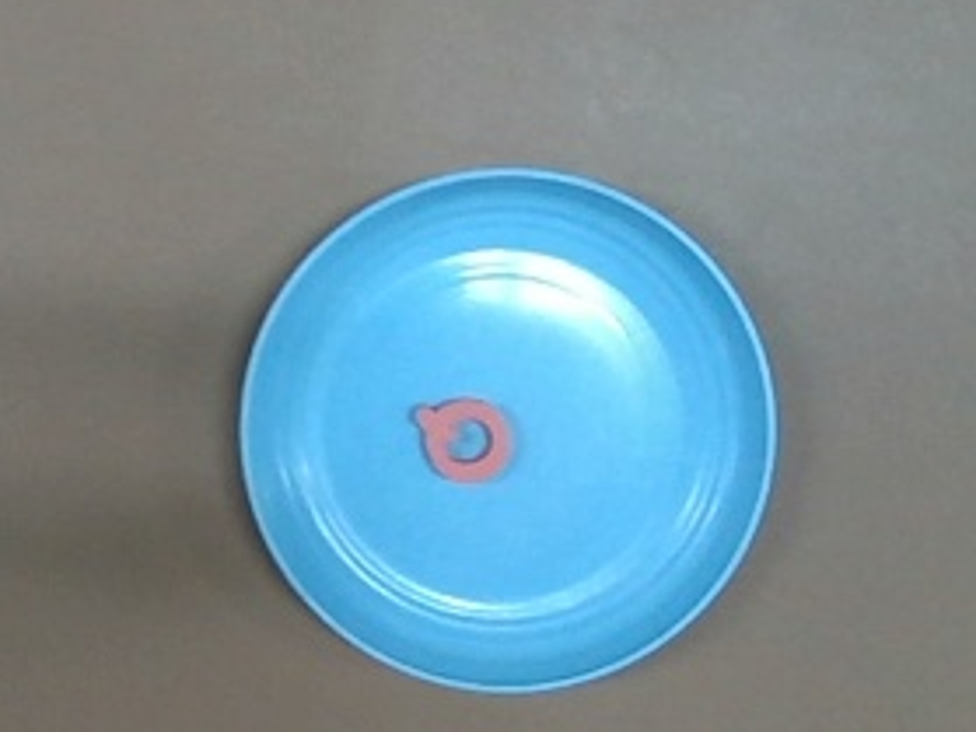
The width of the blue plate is 0.197 m.
